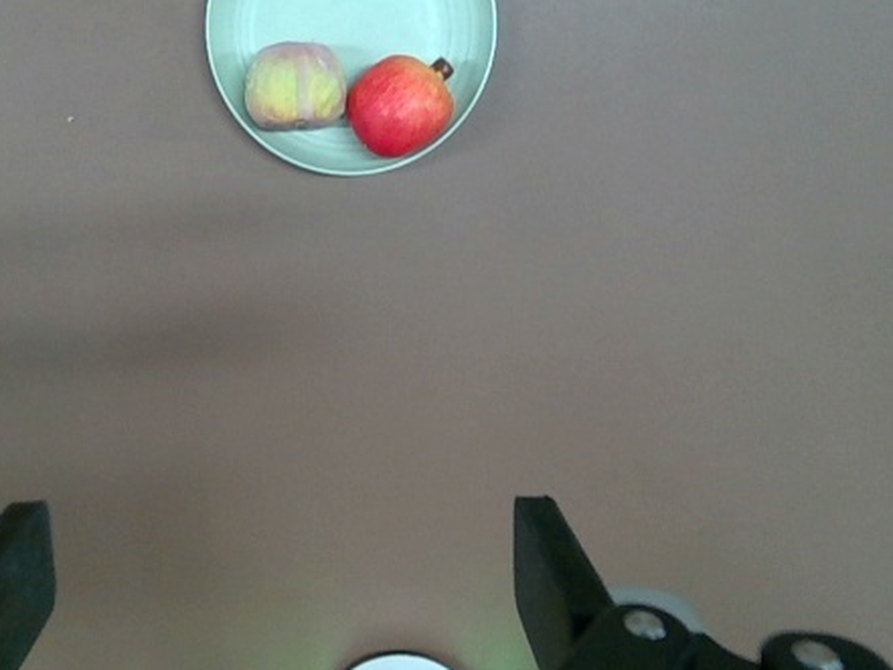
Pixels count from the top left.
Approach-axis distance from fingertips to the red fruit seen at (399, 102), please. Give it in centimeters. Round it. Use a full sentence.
In the gripper's forward direction, the gap from the tips to the red fruit seen at (399, 102) measures 42 centimeters.

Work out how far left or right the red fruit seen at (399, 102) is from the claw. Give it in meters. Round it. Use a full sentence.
Compared with the fingertips, the red fruit seen at (399, 102) sits off to the side by 0.06 meters to the right.

